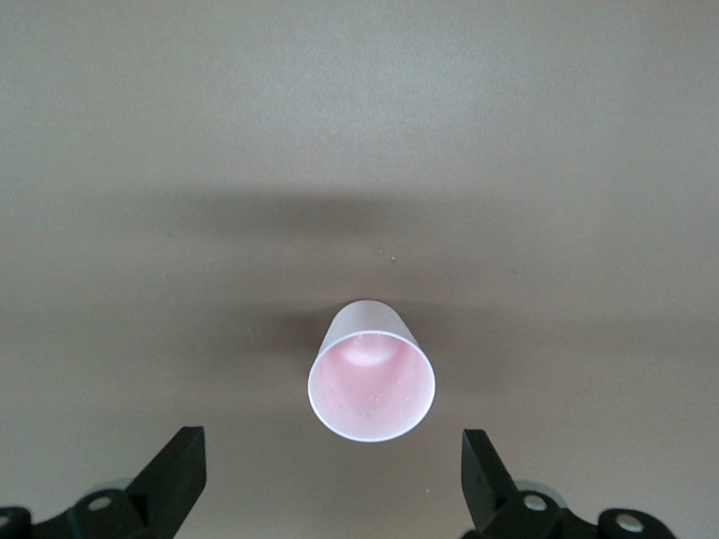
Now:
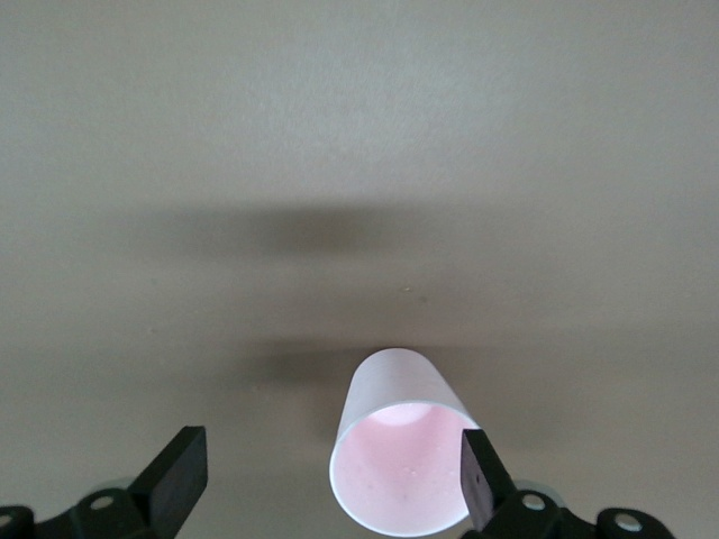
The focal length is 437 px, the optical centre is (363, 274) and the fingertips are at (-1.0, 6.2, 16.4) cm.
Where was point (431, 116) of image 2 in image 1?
[406, 108]
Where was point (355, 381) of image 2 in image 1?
[333, 325]
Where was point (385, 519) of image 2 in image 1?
[350, 428]
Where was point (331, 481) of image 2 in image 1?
[308, 393]
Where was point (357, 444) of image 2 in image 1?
[331, 373]
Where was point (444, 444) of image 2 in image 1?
[403, 378]
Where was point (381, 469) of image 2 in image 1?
[350, 395]
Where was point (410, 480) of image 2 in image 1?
[373, 404]
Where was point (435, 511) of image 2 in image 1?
[390, 425]
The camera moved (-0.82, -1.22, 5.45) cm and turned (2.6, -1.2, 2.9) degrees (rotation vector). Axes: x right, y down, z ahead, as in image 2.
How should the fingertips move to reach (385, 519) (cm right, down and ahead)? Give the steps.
Same point in image 1: (350, 428)
Lens distortion: small
Corrected for the turn = (350, 428) rotated by (-2.6, 1.2, -2.9) degrees = (367, 451)
Shift in y = 451 − 519 = -68 px
Pixels from centre = 451 − 274 = 177 px
Depth = (focal length × move down − pixels from centre × move ahead) / shift = (437 × (-1.22) − 177 × 5.45) / (-68) = (-533.14 − 964.65) / (-68) = -1497.79 / (-68) = 22.0 cm
Right of the camera = (x − centre x) × depth / focal length = (385 − 363) × 22.0 / 437 = 1.1 cm
Down from the camera = (y − centre y) × depth / focal length = (519 − 274) × 22.0 / 437 = 12.3 cm
From the fingertips = (right, down, depth) − fingertips = (1.1, 12.3, 22.0) − (-1.0, 6.2, 16.4) = (2.1, 6.1, 5.6) cm
Between the fingers? no
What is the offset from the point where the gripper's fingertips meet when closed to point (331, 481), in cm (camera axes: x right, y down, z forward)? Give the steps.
Same point in image 1: (308, 393)
Lens distortion: small
Corrected for the turn = (308, 393) rotated by (-2.6, 1.2, -2.9) degrees = (323, 417)
Shift in y = 417 − 481 = -64 px
Pixels from centre = 417 − 274 = 143 px
Depth = (focal length × move down − pixels from centre × move ahead) / shift = (437 × (-1.22) − 143 × 5.45) / (-64) = (-533.14 − 779.35) / (-64) = -1312.49 / (-64) = 20.5 cm
Right of the camera = (x − centre x) × depth / focal length = (331 − 363) × 20.5 / 437 = -1.5 cm
Down from the camera = (y − centre y) × depth / focal length = (481 − 274) × 20.5 / 437 = 9.7 cm
From the fingertips = (right, down, depth) − fingertips = (-1.5, 9.7, 20.5) − (-1.0, 6.2, 16.4) = (-0.5, 3.5, 4.1) cm
Between the fingers? no
